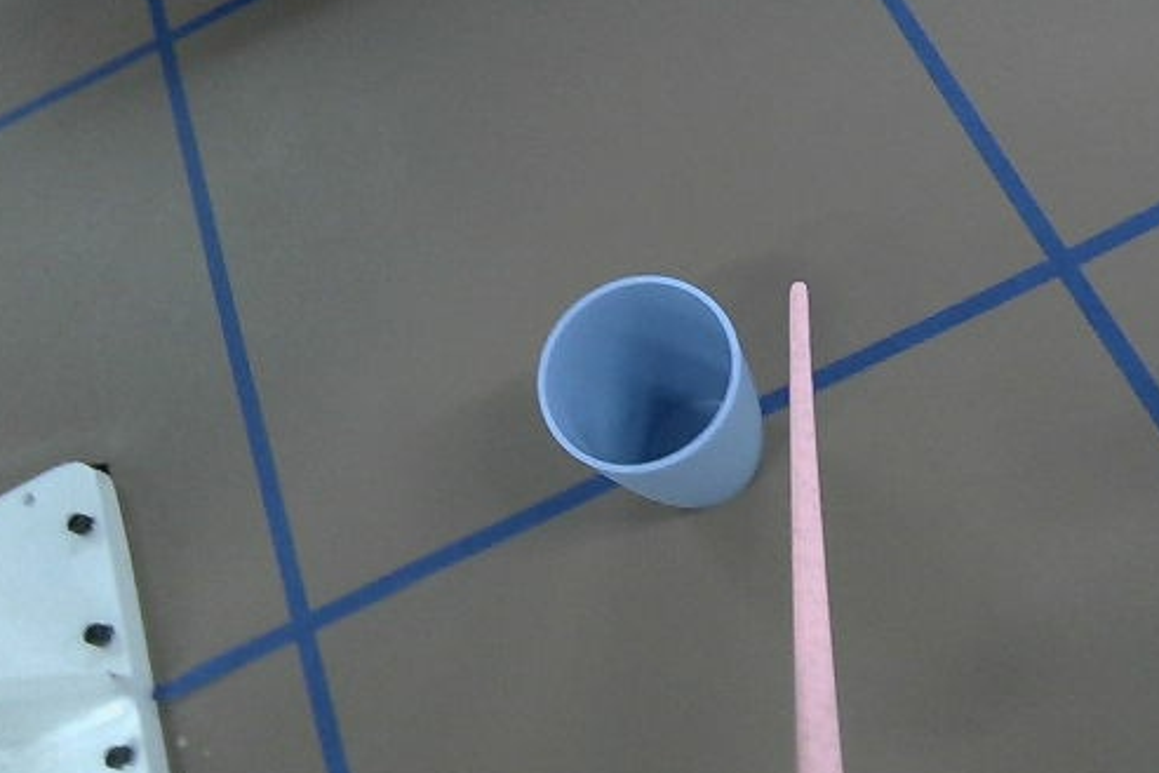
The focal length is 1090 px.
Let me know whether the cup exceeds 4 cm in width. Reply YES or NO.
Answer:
YES
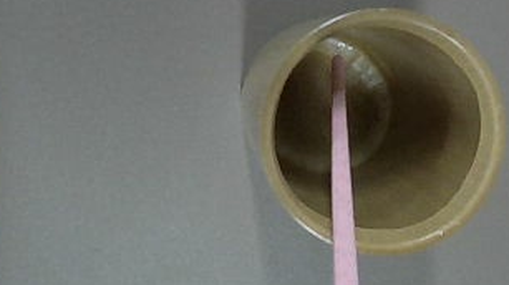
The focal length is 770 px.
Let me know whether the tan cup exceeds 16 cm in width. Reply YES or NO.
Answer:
NO
